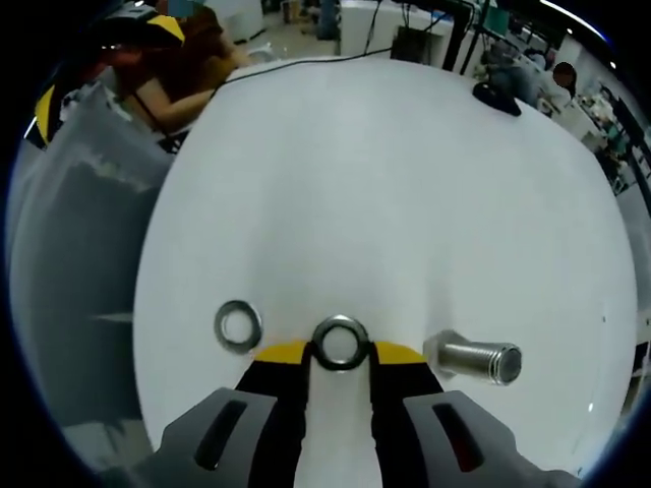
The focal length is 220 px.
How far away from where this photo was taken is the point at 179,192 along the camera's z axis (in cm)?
16.4

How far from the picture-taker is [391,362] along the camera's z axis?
3.22 inches

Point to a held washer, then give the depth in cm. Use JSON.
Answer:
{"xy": [340, 343], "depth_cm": 12.1}

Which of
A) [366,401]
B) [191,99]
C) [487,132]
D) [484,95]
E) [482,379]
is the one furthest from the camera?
[191,99]

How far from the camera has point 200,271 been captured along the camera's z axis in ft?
0.45

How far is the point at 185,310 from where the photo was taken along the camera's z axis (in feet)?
0.42

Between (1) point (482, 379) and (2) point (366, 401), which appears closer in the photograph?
(1) point (482, 379)

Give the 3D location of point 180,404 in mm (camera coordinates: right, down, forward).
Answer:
(-116, 119, 100)

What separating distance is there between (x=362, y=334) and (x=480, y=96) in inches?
15.07

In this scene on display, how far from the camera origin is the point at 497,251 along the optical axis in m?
0.14

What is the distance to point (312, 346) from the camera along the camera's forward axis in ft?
0.39

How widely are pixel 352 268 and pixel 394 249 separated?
3.1 cm

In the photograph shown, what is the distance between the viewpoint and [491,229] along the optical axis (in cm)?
14.5

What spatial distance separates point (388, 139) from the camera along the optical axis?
17.8 centimetres

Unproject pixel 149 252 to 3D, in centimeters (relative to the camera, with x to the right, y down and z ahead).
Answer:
(-16.6, 0.4, 14.4)

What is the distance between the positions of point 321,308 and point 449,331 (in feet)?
0.28

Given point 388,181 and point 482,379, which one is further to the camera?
point 388,181

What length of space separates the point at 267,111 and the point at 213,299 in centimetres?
20.2
